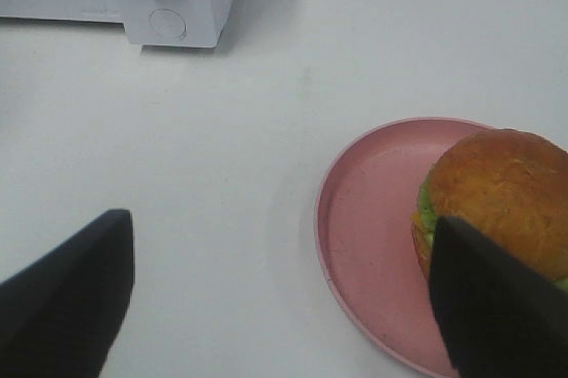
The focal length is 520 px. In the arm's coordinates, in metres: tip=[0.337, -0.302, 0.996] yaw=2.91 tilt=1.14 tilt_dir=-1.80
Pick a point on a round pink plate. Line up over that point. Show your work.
Round pink plate: pixel (370, 227)
Going straight down, the gripper lands: below the picture
Offset right in the picture ~ 0.058 m
Offset up in the picture ~ 0.154 m
Picture right, in the arm's axes = (cos(yaw), sin(yaw)) = (cos(2.91), sin(2.91)) = (-0.973, 0.230)
Picture up, in the arm's axes = (-sin(yaw), cos(yaw)) = (-0.230, -0.973)
Move = offset right * picture right + offset up * picture up = 0.058 * (-0.973, 0.230) + 0.154 * (-0.230, -0.973) = (-0.092, -0.137) m
Goal = tip + move = (0.337, -0.302) + (-0.092, -0.137) = (0.245, -0.439) m
Length of the move = sqrt((-0.092)**2 + (-0.137)**2) = 0.165 m
Lined up before the move (within 0.02 m)? 0.165 >= 0.02, so no
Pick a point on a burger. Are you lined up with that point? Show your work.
Burger: pixel (514, 196)
Going straight down, the gripper lands: below the picture
Offset right in the picture ~ 0.117 m
Offset up in the picture ~ 0.107 m
Picture right, in the arm's axes = (cos(yaw), sin(yaw)) = (cos(2.91), sin(2.91)) = (-0.973, 0.230)
Picture up, in the arm's axes = (-sin(yaw), cos(yaw)) = (-0.230, -0.973)
Move = offset right * picture right + offset up * picture up = 0.117 * (-0.973, 0.230) + 0.107 * (-0.230, -0.973) = (-0.138, -0.077) m
Goal = tip + move = (0.337, -0.302) + (-0.138, -0.077) = (0.199, -0.379) m
Length of the move = sqrt((-0.138)**2 + (-0.077)**2) = 0.158 m
Lined up (within 0.02 m)? 0.158 >= 0.02, so no
